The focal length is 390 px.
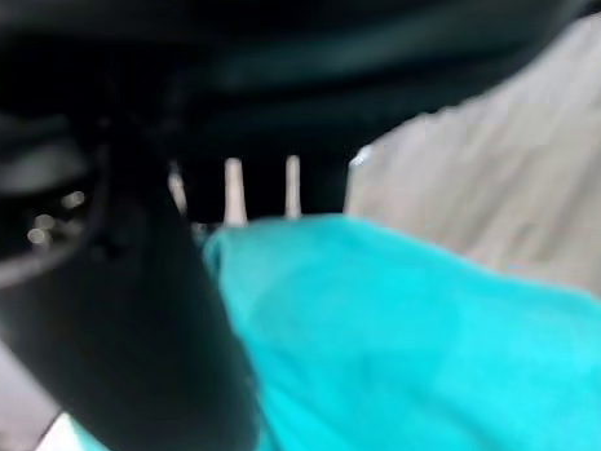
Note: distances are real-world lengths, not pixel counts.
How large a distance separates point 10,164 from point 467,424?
0.346 feet

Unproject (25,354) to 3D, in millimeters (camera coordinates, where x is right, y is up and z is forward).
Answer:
(-46, -21, 61)

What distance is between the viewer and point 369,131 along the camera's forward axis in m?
0.080

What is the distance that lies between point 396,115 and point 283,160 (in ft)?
0.176

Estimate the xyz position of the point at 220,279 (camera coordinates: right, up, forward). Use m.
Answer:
(-0.023, -0.016, 0.110)

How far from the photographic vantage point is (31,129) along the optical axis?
0.185 feet

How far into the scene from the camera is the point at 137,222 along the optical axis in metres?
0.059

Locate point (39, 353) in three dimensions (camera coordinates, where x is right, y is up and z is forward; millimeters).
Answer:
(-43, -21, 60)

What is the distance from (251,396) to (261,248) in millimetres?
42

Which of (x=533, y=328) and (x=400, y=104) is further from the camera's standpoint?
(x=533, y=328)

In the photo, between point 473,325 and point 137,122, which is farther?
point 473,325

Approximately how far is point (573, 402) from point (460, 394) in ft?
0.076

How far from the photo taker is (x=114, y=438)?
0.239 ft

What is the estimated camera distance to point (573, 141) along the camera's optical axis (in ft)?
3.233

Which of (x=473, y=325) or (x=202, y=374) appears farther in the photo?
(x=473, y=325)

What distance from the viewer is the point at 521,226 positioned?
97.2cm

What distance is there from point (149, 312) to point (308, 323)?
0.150 ft

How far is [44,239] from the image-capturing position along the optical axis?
5.6 cm

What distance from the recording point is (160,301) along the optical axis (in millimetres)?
64

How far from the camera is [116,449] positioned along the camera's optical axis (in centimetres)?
7.5

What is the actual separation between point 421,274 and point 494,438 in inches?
1.51
